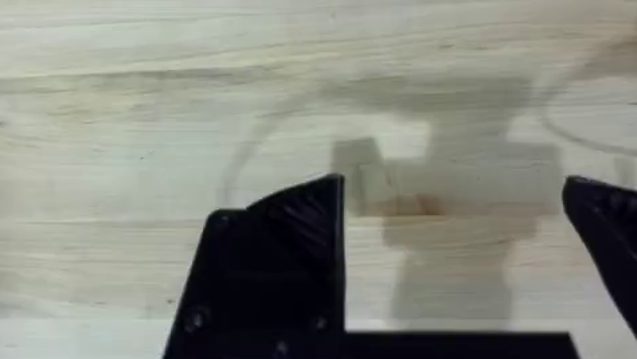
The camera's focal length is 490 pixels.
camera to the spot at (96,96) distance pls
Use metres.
0.467 metres
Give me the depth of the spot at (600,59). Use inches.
15.8 inches
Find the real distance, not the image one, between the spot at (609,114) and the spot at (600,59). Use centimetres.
4.8 centimetres
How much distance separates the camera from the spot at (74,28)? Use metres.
0.468 metres
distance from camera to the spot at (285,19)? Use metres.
0.438 metres
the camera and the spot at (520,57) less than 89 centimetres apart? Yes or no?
Yes
